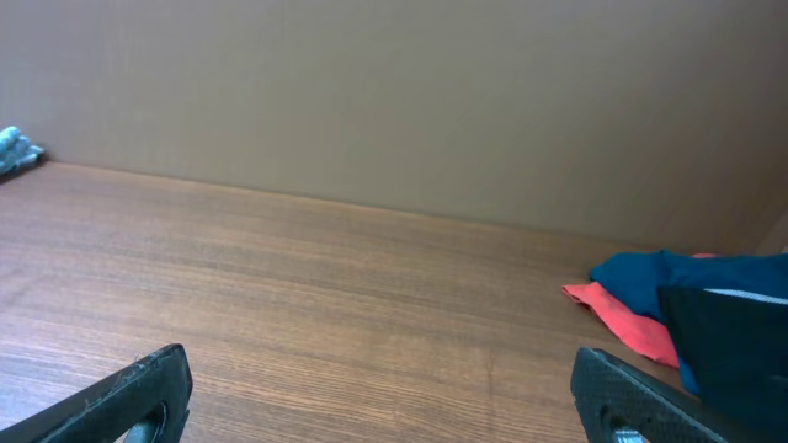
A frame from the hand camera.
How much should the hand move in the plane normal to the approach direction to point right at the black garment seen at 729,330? 301 mm to the right / 164 mm down
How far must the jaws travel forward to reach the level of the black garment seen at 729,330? 210 mm
